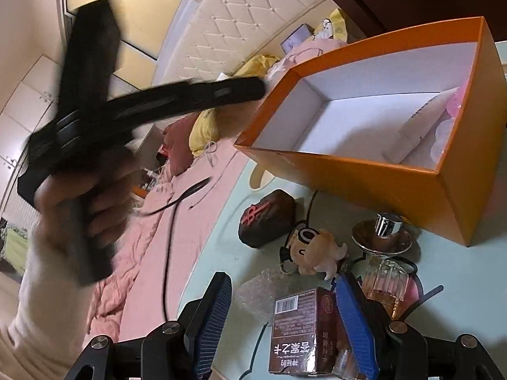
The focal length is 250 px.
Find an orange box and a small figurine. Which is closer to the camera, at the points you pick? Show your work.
Orange box: at (348, 124), depth ≈ 24.2 cm
Small figurine: at (316, 252), depth ≈ 15.1 cm
Compare the depths: 15.1 < 24.2
Answer: small figurine
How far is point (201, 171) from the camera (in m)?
1.070
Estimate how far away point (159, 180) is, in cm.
182.8
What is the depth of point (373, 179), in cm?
11.7
